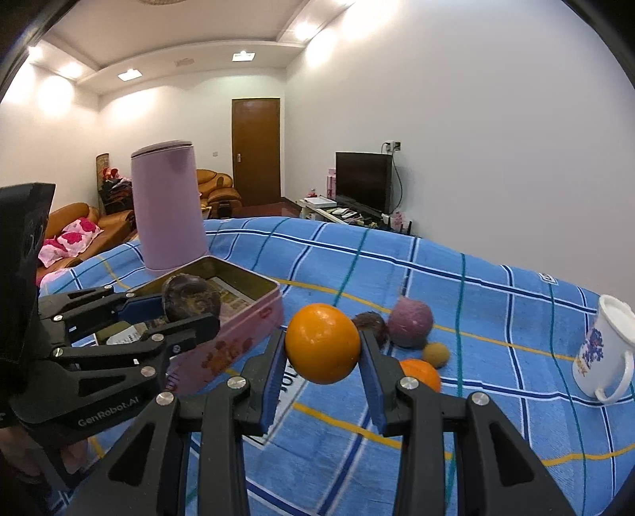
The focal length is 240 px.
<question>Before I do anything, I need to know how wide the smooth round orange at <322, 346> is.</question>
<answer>~3.5 centimetres</answer>
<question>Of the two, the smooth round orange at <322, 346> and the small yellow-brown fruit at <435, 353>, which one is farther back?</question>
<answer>The small yellow-brown fruit</answer>
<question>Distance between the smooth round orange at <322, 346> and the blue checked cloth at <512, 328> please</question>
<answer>~28.6 centimetres</answer>
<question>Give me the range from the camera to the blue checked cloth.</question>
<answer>~23.7 centimetres</answer>
